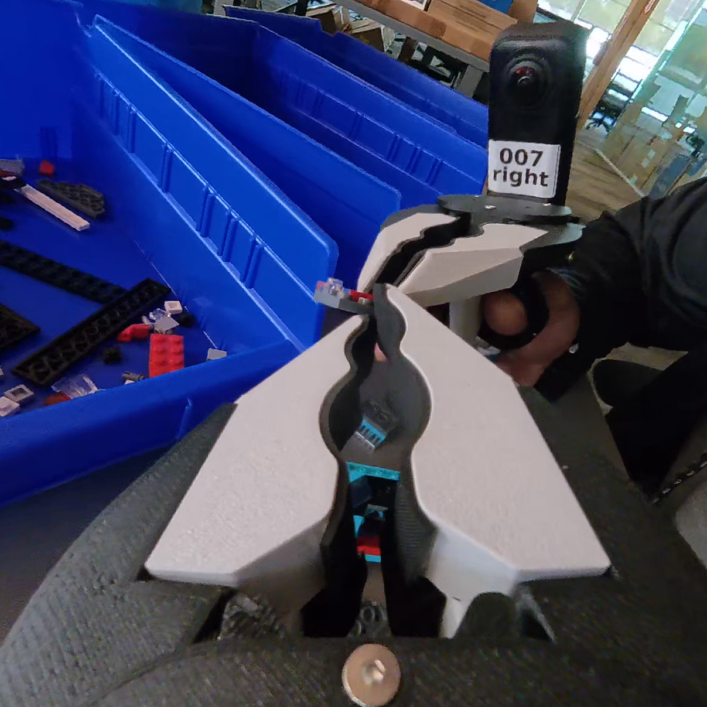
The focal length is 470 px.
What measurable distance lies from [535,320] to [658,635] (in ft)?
0.582

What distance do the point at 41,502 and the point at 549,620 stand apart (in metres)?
0.197

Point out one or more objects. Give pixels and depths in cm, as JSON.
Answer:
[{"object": "large blue bin", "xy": [52, 434], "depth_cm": 15.5}]

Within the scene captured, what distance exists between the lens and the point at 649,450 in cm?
37.5

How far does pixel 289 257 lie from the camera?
22.1 cm

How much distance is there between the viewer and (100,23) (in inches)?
12.71

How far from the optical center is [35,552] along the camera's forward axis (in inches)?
6.90

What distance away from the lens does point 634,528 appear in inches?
2.67

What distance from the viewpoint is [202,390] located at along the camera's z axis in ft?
0.619

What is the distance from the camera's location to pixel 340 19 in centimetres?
267.1

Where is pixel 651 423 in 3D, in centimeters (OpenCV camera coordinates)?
(24.2, 5.7, 37.4)

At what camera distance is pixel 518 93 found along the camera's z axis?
0.775 feet

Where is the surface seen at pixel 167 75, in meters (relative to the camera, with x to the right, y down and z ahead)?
(-0.122, -0.183, 0.318)

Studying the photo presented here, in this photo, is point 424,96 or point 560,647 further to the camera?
point 424,96

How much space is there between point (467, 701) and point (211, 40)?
0.535 meters

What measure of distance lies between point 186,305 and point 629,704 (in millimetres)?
283
